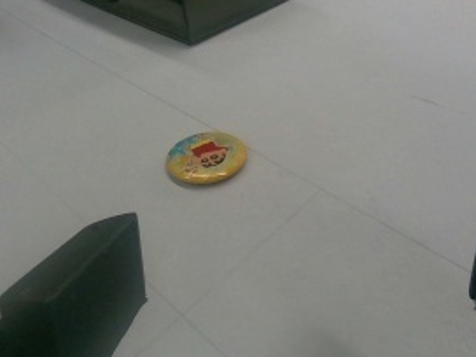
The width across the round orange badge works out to 1.7 inches.
